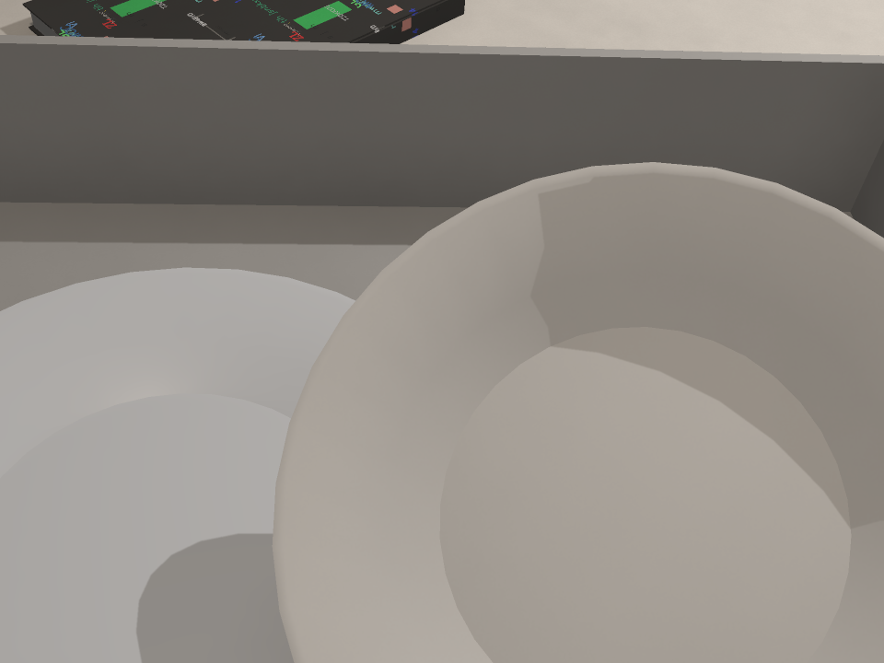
From the viewpoint of this photo, the spot at pixel (11, 45) is 358 mm away.
The Euclidean distance from the spot at pixel (559, 195) to the spot at pixel (82, 61) measures 186 mm.
The camera is separated from the spot at pixel (647, 549) by 271 mm.
Comparing the spot at pixel (559, 195) and the spot at pixel (279, 227), the smaller distance from the camera belongs to the spot at pixel (559, 195).
The depth at the spot at pixel (43, 579) is 298 mm.
From the viewpoint of this photo, the spot at pixel (82, 61) is 364 mm away.
The distance separating the spot at pixel (11, 45) and the spot at pixel (322, 338) is roughly 147 mm.
The picture puts the spot at pixel (322, 338) at a depth of 353 mm.
